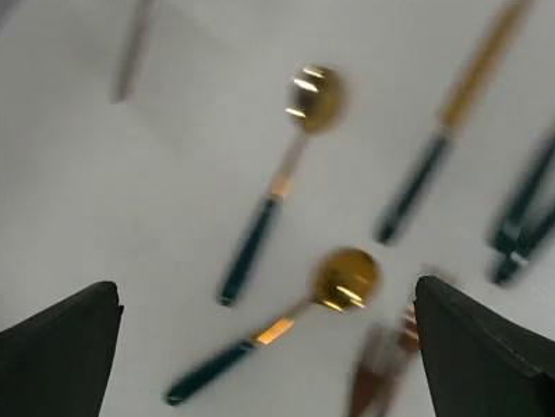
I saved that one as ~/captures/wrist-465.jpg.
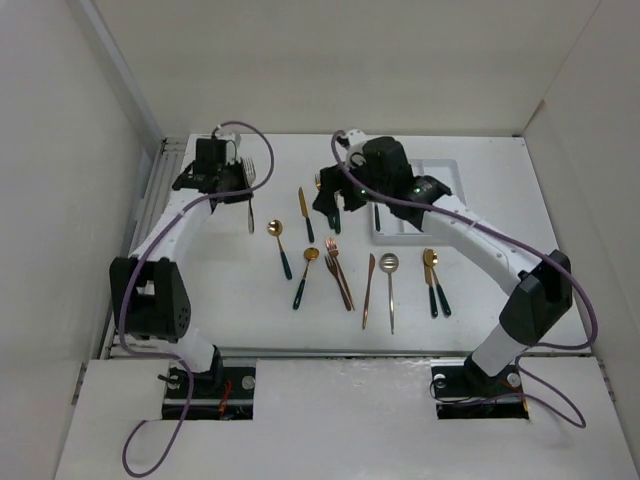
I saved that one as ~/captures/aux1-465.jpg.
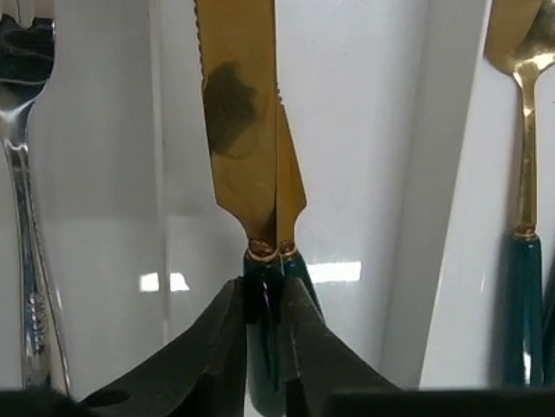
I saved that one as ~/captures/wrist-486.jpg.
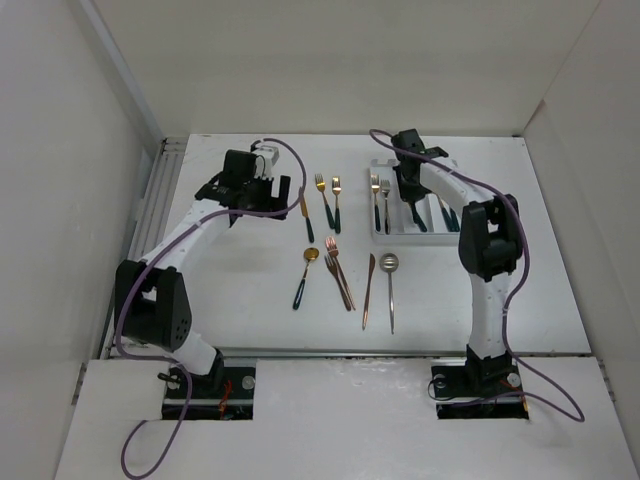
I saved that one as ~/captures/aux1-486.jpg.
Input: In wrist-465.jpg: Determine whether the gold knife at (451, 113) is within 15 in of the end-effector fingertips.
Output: Yes.
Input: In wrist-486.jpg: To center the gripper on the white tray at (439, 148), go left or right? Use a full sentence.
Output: Compared with the jaws, the white tray at (439, 148) is off to the right.
